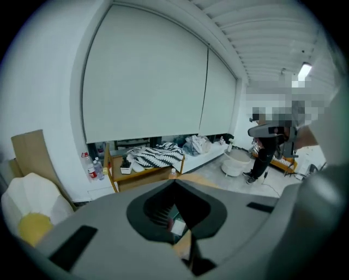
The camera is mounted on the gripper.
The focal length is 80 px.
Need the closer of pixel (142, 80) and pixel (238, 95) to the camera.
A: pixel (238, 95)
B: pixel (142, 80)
B
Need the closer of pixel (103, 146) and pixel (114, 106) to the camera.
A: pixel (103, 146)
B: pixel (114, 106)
B
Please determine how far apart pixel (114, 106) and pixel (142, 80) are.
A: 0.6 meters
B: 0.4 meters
B
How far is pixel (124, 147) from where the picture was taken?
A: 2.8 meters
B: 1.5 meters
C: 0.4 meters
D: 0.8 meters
B
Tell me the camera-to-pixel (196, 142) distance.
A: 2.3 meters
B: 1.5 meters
B
